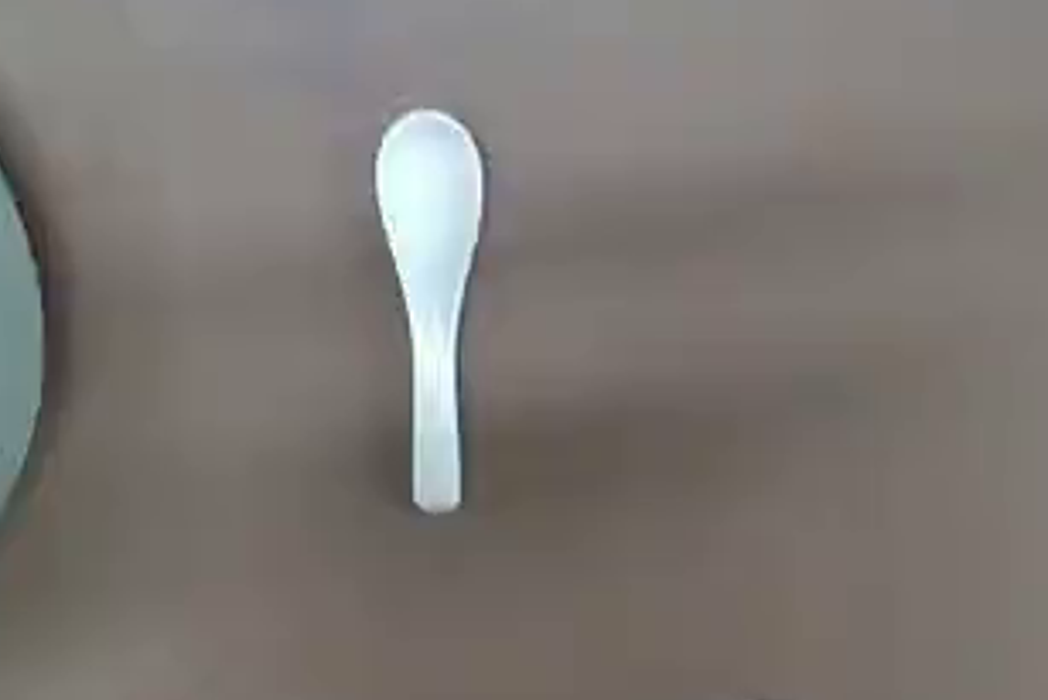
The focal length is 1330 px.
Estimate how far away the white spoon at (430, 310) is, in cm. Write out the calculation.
True span ≈ 14.6 cm
Opposite edges: (430, 110), (430, 513)
Span in the image = 513 - 110 = 403 px
Distance = focal length · true span / span in the image = 1330 · 14.6 / 403 = 48.2 cm
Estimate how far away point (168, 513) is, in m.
0.490
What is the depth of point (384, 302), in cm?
47.3
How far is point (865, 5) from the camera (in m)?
0.452
